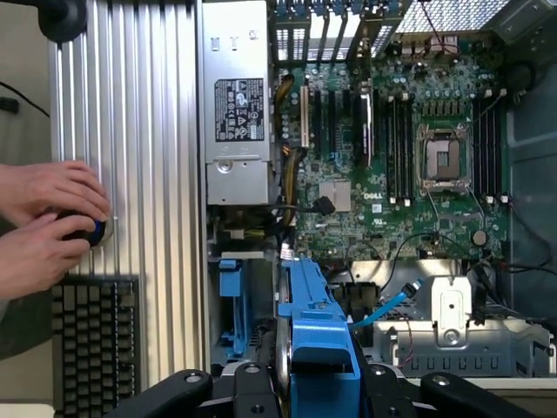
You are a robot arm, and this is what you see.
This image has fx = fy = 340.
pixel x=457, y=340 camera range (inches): 16.3
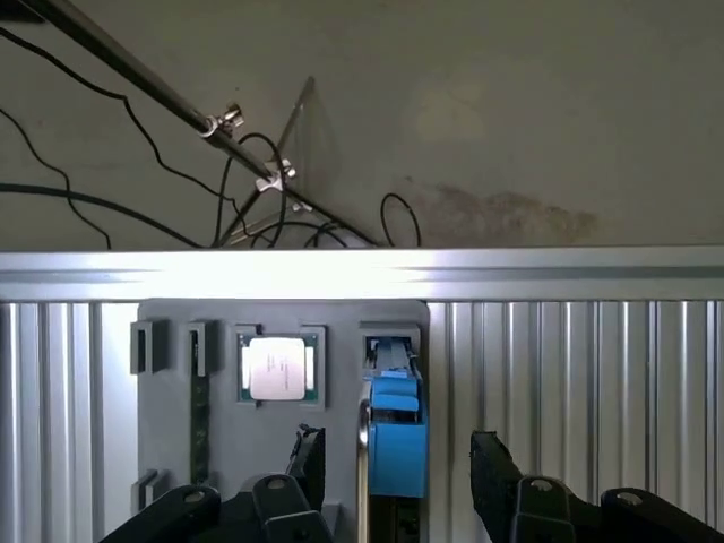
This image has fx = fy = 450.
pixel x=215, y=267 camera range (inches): 12.6
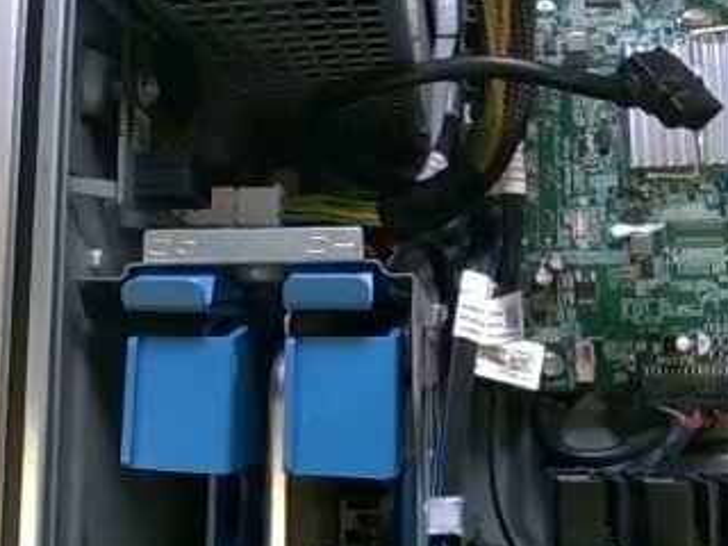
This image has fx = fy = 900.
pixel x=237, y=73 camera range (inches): 9.0
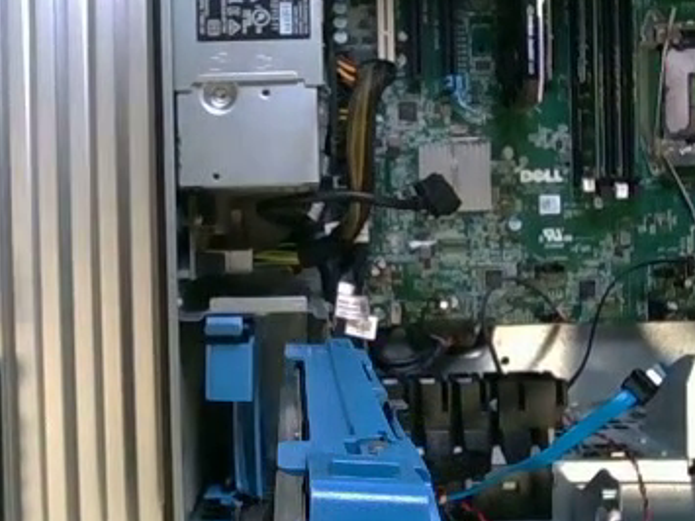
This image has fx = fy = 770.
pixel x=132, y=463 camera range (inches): 20.1
